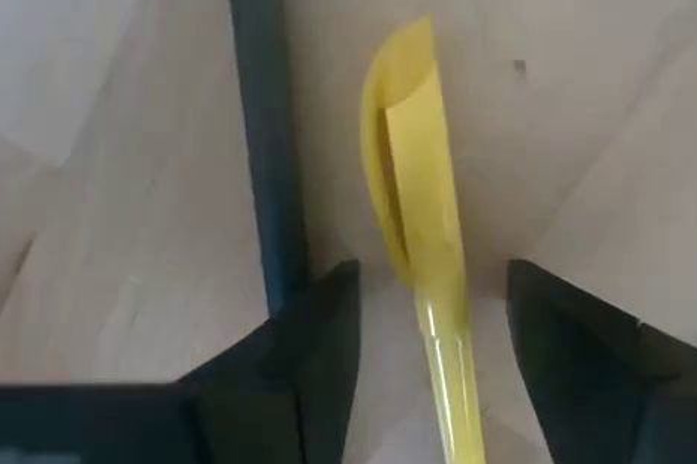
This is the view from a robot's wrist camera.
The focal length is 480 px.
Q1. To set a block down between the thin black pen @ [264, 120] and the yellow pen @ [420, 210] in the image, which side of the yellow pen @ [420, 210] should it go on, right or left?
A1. Left

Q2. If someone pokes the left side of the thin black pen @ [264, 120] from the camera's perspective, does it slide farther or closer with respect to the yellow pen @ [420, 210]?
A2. Closer

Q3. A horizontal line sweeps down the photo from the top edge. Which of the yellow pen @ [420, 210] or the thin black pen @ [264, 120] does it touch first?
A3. The thin black pen

